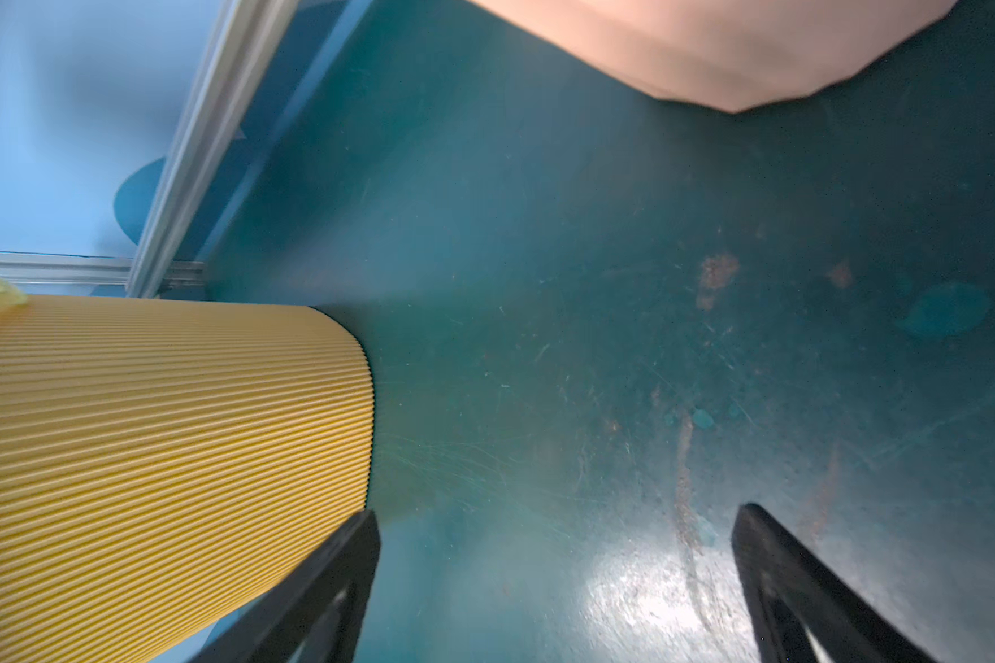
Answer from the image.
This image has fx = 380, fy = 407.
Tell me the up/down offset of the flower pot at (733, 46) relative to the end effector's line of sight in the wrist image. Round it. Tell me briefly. 10 centimeters up in the tool frame.
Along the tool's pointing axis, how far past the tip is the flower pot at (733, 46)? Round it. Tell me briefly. 4 centimeters or so.
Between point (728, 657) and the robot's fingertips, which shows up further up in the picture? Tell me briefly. The robot's fingertips are further up in the picture.
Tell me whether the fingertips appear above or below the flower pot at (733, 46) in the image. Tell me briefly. The fingertips appear below the flower pot at (733, 46) in the image.
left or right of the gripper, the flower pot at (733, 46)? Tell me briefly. Easy: right.
